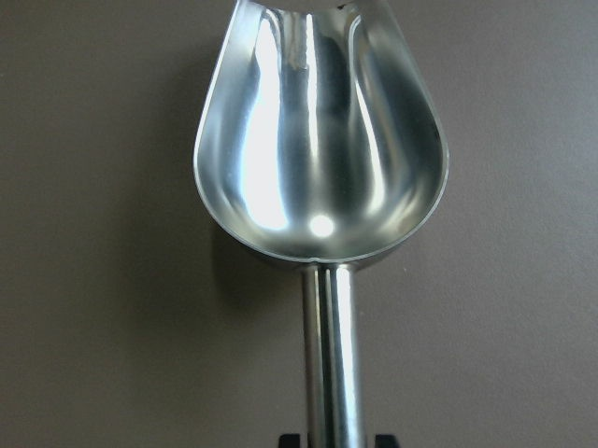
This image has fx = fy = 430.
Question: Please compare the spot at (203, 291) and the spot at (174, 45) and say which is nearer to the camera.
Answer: The spot at (203, 291).

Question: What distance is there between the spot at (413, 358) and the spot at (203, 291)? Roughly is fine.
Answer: Around 10 centimetres.

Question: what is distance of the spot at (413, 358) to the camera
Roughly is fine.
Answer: Around 19 centimetres.

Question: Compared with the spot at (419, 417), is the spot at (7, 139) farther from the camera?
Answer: Yes.

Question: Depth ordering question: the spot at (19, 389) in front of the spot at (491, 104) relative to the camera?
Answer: Yes.

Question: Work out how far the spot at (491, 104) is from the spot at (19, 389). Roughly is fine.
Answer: Around 26 centimetres.

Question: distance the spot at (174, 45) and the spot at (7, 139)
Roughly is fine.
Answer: Around 10 centimetres.

